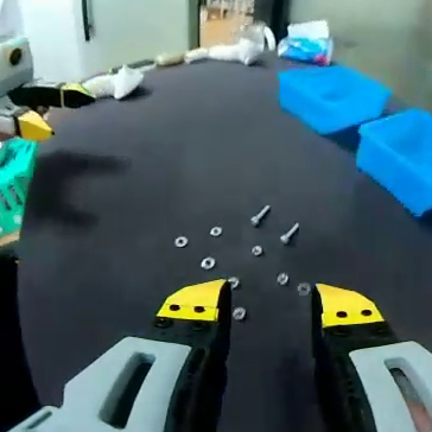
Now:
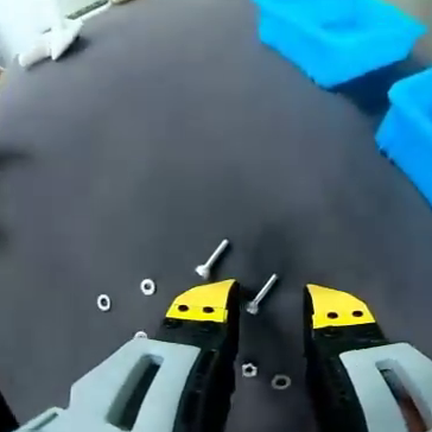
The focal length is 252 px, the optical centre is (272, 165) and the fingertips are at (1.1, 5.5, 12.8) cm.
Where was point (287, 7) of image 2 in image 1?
[295, 81]
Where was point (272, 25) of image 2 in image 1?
[285, 94]
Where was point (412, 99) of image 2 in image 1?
[379, 134]
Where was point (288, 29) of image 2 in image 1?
[297, 95]
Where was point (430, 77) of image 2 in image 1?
[391, 121]
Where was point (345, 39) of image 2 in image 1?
[336, 102]
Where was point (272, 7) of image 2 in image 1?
[284, 81]
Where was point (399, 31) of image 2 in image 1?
[374, 95]
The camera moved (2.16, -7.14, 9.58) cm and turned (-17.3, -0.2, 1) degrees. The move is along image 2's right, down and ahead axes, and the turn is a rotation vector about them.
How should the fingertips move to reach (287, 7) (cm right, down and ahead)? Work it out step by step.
Same point in image 1: (295, 81)
Lens distortion: too large to triangulate
Depth ≈ 23.7 cm
Right of the camera ≈ 1.7 cm
Down from the camera ≈ -17.4 cm
From the fingertips = (right, down, depth) - fingertips = (1.7, -17.4, 23.7) - (1.1, 5.5, 12.8) = (0.6, -22.9, 10.9) cm
If I closed now, would that point be between the fingertips? no
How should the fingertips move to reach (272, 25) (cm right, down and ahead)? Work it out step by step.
Same point in image 1: (285, 94)
Lens distortion: too large to triangulate
Depth ≈ 22.2 cm
Right of the camera ≈ 0.0 cm
Down from the camera ≈ -13.9 cm
From the fingertips = (right, down, depth) - fingertips = (0.0, -13.9, 22.2) - (1.1, 5.5, 12.8) = (-1.1, -19.4, 9.4) cm
If I closed now, would that point be between the fingertips? no
